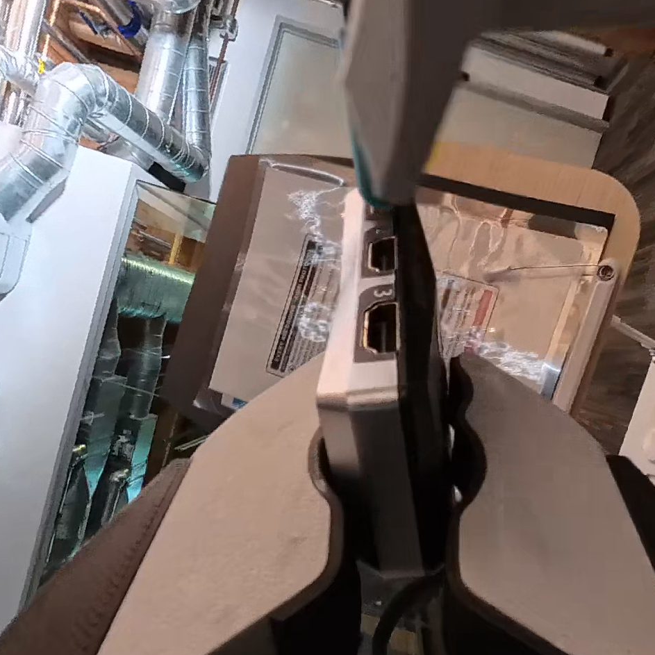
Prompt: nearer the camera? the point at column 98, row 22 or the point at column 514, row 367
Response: the point at column 514, row 367

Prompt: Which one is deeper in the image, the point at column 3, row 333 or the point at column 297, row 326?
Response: the point at column 3, row 333

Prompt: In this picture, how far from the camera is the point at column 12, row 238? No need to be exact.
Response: 2.8 meters

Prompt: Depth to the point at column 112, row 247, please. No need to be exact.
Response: 2.9 meters

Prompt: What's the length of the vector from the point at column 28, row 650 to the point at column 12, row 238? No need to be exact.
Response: 3.1 meters

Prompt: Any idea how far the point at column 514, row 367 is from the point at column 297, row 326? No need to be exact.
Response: 0.2 meters

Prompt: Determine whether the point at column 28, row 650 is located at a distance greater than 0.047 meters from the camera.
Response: yep

